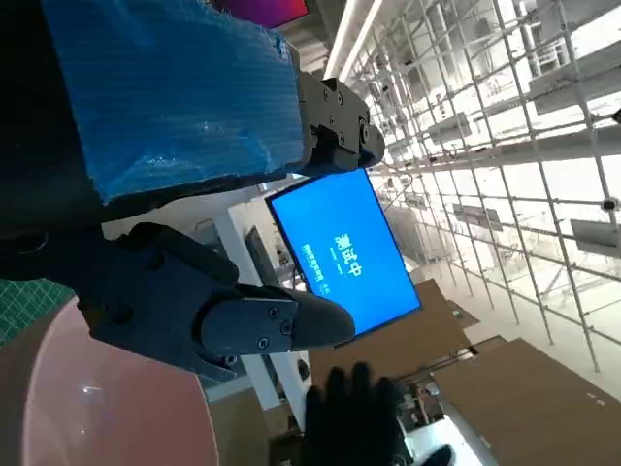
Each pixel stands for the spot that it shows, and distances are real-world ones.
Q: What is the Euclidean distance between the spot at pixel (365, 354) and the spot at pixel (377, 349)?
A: ~0.13 meters
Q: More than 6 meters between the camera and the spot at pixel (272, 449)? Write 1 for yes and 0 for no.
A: 0
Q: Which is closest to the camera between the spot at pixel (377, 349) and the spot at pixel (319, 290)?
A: The spot at pixel (319, 290)
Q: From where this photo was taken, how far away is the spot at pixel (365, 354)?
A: ~3.61 meters
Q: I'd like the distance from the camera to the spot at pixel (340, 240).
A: ~1.29 meters
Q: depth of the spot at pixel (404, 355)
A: ~3.55 meters
